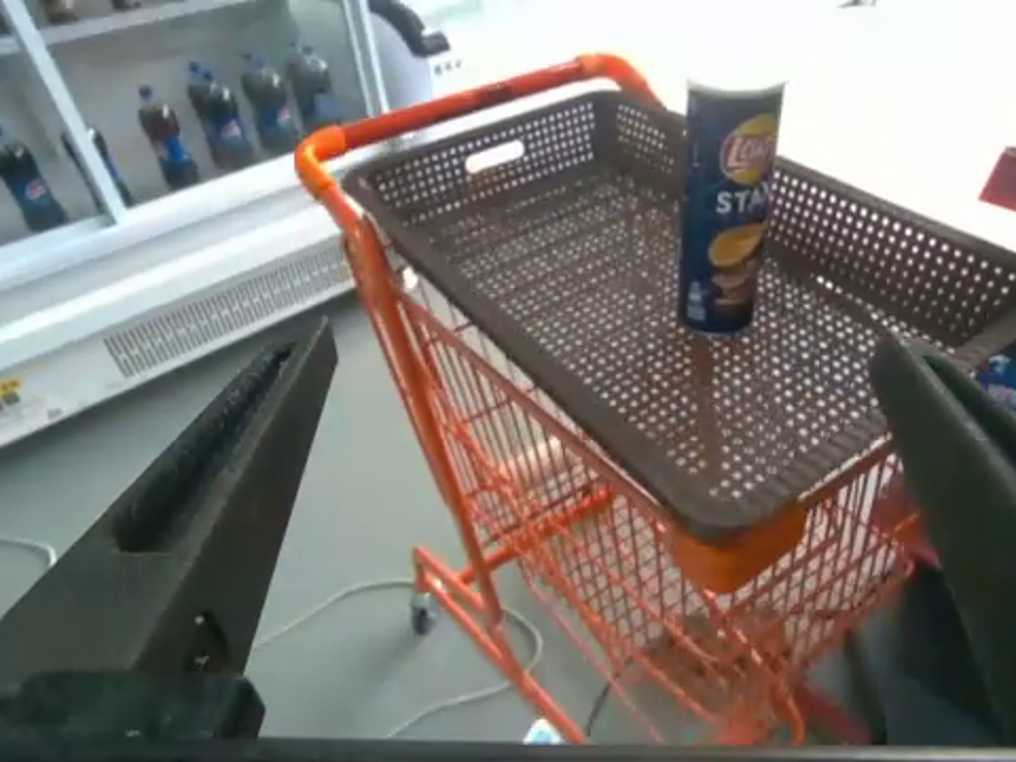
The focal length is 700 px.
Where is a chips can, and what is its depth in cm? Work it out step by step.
Pixel: (731, 206)
Edge pixels: (681, 207), (770, 211)
Span in pixels = sqrt((770 - 681)**2 + (211 - 207)**2) = 89 px
Physical span ~ 5.0 cm
Depth = focal length * physical span / span in pixels = 700 * 5.0 / 89 = 39.3 cm
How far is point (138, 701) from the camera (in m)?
0.06
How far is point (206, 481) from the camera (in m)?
0.09
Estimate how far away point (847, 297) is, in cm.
45.9
